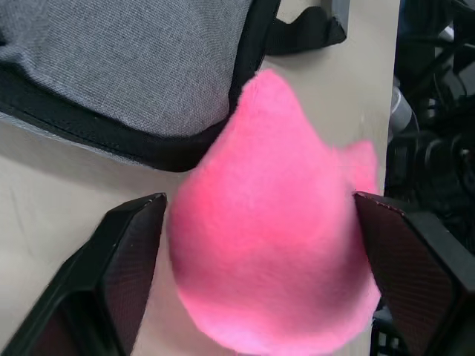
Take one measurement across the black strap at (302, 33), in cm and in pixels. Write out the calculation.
Real size: about 2.4 cm
Endpoints: (298, 17), (308, 50)
Size in the image = sqrt((308 - 298)^2 + (50 - 17)^2) = 34 px
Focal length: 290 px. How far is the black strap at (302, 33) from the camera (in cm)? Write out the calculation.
Distance from the camera = focal length * real size / size in the image = 290 * 2.4 / 34 = 20.5 cm
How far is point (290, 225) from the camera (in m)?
0.083
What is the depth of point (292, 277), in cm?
8.3
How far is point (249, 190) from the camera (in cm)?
8.2
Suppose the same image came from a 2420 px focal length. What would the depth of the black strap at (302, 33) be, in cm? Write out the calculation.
Distance from the camera = focal length * real size / size in the image = 2420 * 2.4 / 34 = 170.8 cm
